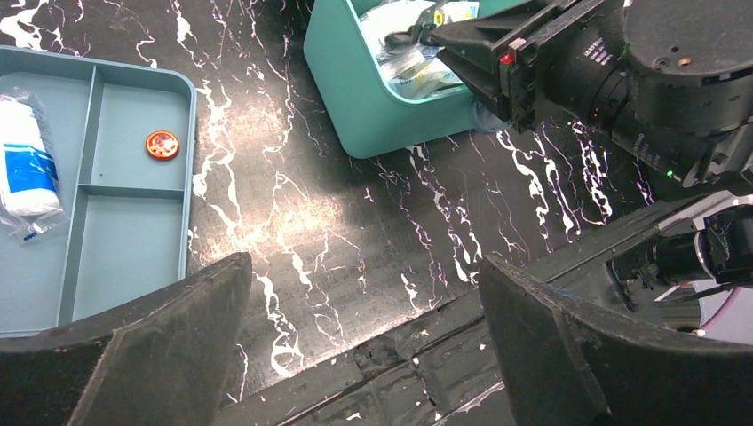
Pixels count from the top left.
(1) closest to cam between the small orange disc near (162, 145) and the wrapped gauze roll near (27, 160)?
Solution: wrapped gauze roll
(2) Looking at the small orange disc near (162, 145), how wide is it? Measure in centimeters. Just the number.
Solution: 2.7
